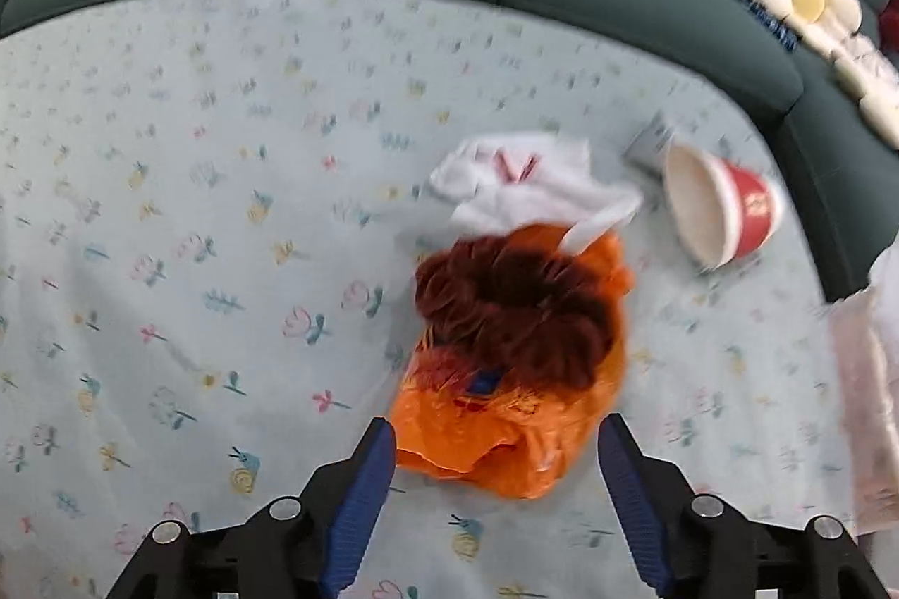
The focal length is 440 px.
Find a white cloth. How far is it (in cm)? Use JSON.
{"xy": [510, 183], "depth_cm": 21.5}
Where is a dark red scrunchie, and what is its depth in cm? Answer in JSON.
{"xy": [522, 311], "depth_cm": 17.8}
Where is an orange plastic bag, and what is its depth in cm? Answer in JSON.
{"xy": [506, 437], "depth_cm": 16.1}
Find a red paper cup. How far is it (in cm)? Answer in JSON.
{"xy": [725, 208], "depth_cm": 23.2}
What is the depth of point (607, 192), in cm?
22.1
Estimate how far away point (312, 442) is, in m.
0.166
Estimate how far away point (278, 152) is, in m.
0.222
